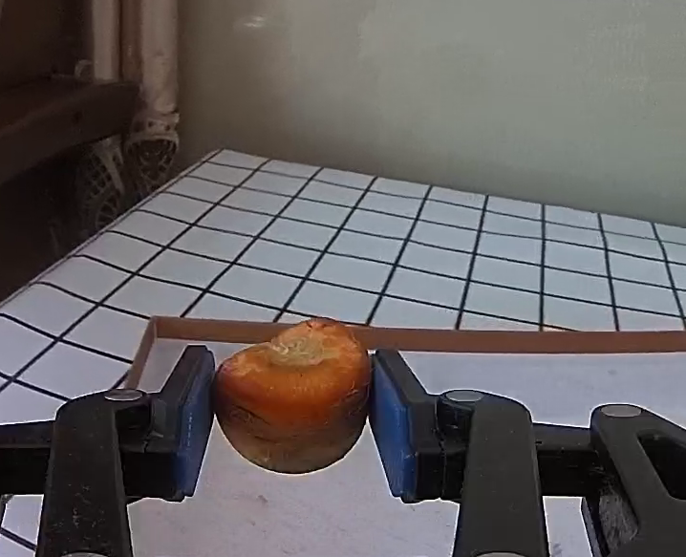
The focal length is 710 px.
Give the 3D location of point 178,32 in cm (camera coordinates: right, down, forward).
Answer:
(-15.7, -23.5, 64.5)

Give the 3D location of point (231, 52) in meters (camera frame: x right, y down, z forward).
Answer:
(-0.104, -0.212, 0.644)

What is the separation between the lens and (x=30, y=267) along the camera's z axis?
1.770ft

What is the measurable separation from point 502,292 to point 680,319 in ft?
0.40

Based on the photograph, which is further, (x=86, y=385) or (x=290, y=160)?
(x=290, y=160)

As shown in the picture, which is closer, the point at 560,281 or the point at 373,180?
the point at 560,281

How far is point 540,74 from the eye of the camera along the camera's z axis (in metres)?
0.58

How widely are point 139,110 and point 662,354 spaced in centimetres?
50.5

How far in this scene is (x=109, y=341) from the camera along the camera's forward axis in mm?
361

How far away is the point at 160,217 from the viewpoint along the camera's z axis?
0.50 metres

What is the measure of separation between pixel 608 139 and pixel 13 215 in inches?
19.51

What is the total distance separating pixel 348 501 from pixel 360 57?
0.44 metres

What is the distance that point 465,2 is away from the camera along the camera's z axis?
1.873 feet

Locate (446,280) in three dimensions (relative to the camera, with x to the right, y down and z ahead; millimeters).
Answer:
(66, 2, 454)

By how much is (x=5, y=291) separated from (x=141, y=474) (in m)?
0.48

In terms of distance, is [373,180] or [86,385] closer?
[86,385]

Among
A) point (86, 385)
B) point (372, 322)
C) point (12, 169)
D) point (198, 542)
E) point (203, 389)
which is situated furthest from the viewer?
point (12, 169)

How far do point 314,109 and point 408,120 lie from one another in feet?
0.29

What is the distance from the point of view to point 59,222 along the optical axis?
1.891 feet

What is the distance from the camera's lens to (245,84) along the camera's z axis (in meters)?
0.65

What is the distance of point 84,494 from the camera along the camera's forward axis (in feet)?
0.25

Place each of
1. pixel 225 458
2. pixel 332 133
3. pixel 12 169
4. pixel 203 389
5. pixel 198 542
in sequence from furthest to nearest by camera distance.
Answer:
pixel 332 133, pixel 12 169, pixel 225 458, pixel 198 542, pixel 203 389

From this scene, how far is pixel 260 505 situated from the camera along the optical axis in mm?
269
